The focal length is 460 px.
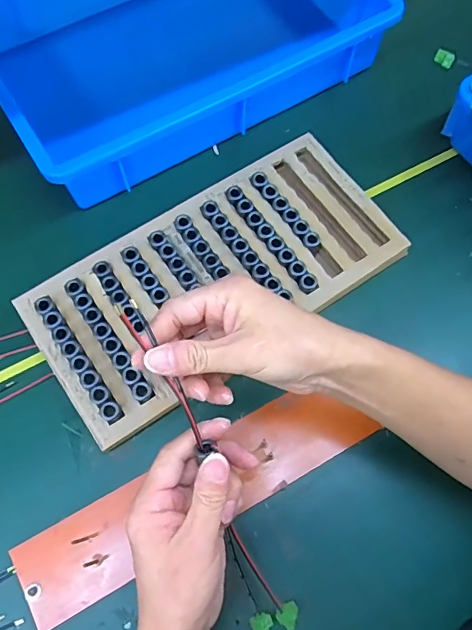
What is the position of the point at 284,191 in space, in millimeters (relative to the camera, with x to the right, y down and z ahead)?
(51, -127, 488)

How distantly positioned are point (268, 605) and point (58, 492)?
20.6cm

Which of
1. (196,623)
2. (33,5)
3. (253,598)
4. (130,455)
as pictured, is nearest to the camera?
(196,623)

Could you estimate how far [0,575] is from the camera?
37.9 centimetres

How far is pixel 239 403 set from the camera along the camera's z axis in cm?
43.3

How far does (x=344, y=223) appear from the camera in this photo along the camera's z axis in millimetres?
481

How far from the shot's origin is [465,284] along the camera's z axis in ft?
1.565

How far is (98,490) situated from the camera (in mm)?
412

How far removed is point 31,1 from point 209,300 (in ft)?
1.577

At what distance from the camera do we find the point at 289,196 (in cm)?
48.6

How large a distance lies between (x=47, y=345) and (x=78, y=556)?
0.610 ft

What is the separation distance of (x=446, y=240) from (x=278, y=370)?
0.957 feet

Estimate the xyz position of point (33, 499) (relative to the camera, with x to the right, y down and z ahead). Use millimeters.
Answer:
(-178, 162, 406)

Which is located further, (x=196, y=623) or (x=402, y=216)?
(x=402, y=216)

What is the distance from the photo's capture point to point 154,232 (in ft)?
1.542

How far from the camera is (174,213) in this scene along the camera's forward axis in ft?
1.616

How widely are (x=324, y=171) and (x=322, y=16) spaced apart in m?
0.222

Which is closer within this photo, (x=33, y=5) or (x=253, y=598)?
(x=253, y=598)

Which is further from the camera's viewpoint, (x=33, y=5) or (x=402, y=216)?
(x=33, y=5)

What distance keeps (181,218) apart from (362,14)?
32.5cm

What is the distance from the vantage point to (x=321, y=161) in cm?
51.0

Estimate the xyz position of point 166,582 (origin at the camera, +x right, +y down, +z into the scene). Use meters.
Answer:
(-0.045, 0.172, 0.290)

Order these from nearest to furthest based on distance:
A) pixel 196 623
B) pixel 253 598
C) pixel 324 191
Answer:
pixel 196 623, pixel 253 598, pixel 324 191
